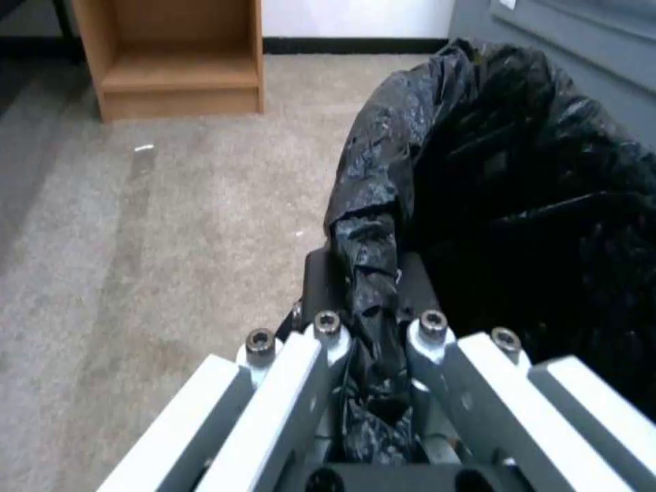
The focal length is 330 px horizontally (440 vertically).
Seen from the camera, which is farther off, the wooden nightstand near (178,62) or the dark baseboard near (356,45)?
A) the dark baseboard B) the wooden nightstand
Answer: A) the dark baseboard
closer to camera: the crinkled black bag near (372,225) or the surface at (551,50)?
A) the surface at (551,50) B) the crinkled black bag near (372,225)
Answer: B) the crinkled black bag near (372,225)
what is distance of the surface at (521,103) to the camera
A) 10 inches B) 6 inches
Answer: B) 6 inches
What depth would a depth sensor at the camera report for the surface at (379,417)?
A) 1 inch B) 3 inches C) 5 inches D) 2 inches
Answer: B) 3 inches
depth of the surface at (542,74)
A) 6 inches B) 13 inches
Answer: A) 6 inches
Which of the two, the surface at (126,395) or the surface at (26,128), is further from the camera?
A) the surface at (26,128) B) the surface at (126,395)
Answer: A) the surface at (26,128)
Quick one: depth of the surface at (304,231)?
A) 14 inches B) 8 inches C) 25 inches D) 42 inches
Answer: C) 25 inches
The wooden nightstand near (178,62) to the crinkled black bag near (372,225), how far?
A) 132 inches B) 71 inches C) 38 inches
Answer: C) 38 inches
